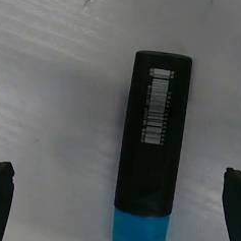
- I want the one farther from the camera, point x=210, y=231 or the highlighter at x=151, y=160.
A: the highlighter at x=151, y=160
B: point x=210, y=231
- B: point x=210, y=231
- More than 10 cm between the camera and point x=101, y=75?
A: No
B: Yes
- B: Yes
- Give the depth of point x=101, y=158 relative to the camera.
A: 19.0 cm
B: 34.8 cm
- A: 19.0 cm
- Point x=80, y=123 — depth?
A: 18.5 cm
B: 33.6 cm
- A: 18.5 cm
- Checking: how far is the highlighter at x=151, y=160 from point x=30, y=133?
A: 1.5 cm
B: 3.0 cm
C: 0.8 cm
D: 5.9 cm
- D: 5.9 cm
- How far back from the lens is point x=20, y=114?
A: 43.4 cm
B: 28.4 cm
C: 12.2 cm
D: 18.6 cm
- D: 18.6 cm
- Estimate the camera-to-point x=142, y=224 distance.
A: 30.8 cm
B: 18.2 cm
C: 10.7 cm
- B: 18.2 cm
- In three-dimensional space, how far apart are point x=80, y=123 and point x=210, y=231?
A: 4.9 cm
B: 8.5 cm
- B: 8.5 cm
